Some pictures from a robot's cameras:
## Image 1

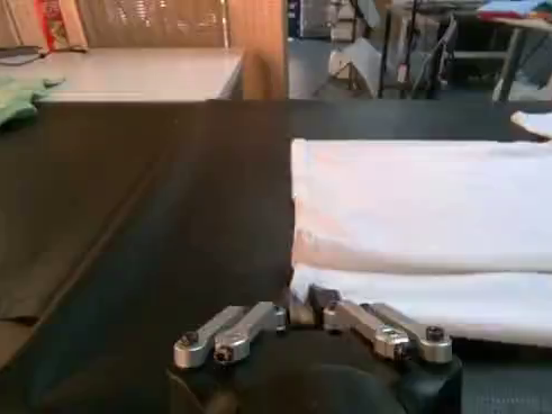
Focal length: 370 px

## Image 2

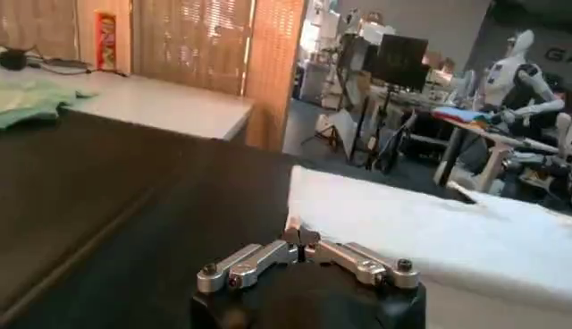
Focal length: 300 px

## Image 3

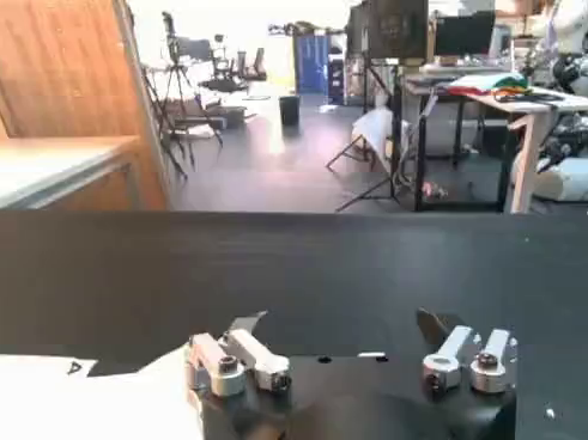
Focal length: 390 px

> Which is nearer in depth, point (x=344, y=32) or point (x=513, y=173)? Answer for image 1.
point (x=513, y=173)
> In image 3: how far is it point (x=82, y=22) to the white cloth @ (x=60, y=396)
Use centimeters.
140.7
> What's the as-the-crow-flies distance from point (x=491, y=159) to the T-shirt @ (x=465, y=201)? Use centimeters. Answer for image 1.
12.7
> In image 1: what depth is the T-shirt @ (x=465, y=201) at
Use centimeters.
37.8
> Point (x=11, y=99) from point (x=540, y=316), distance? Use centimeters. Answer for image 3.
181.5
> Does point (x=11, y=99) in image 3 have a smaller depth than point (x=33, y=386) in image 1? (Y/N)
N
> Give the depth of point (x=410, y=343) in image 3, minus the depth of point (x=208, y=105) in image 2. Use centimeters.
-61.5
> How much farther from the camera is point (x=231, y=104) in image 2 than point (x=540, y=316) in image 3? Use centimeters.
67.0
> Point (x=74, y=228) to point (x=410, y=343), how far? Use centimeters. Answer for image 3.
55.3
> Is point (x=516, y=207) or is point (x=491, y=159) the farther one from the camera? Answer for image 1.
point (x=491, y=159)
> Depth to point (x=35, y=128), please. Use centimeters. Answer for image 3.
155.7
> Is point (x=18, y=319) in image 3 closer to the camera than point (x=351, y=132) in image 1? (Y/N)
Y
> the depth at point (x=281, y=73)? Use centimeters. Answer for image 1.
113.8
